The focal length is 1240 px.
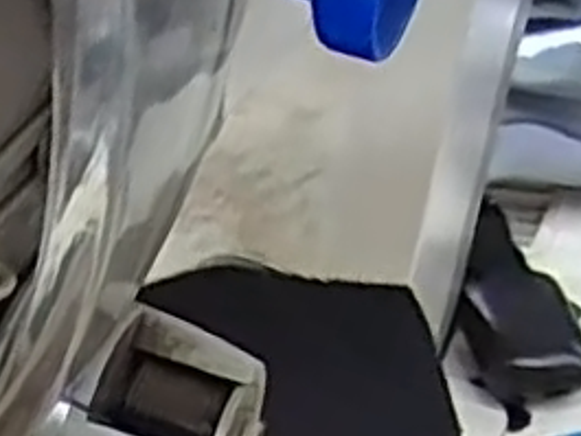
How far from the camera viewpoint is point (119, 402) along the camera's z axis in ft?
0.469

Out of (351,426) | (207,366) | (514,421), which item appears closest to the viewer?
(207,366)

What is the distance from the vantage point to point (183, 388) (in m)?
0.142

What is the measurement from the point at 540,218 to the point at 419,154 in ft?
0.323

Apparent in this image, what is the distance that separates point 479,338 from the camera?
0.645 m

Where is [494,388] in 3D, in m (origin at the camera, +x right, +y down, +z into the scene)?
(0.101, 0.085, 0.620)

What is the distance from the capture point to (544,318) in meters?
0.647

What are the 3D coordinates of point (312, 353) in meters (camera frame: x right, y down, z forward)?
(0.005, 0.029, 0.268)

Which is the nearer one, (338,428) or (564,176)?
(338,428)

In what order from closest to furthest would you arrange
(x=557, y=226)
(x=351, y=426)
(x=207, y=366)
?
(x=207, y=366), (x=351, y=426), (x=557, y=226)

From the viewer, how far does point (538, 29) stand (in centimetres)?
82.5

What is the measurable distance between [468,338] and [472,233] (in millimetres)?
95

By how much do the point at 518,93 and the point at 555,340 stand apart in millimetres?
214

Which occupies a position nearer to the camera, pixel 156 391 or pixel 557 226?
pixel 156 391

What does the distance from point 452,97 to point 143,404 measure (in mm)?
640

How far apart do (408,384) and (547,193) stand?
0.543 meters

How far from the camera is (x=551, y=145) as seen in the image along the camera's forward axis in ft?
2.598

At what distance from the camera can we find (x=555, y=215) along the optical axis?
0.772 m

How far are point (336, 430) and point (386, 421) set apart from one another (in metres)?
0.011

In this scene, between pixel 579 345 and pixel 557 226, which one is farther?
pixel 557 226

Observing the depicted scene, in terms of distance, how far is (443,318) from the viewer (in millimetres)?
699

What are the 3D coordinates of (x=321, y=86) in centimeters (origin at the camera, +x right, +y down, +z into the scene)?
(1.7, -7.5, 71.5)

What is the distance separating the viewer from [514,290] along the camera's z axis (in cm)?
67.8
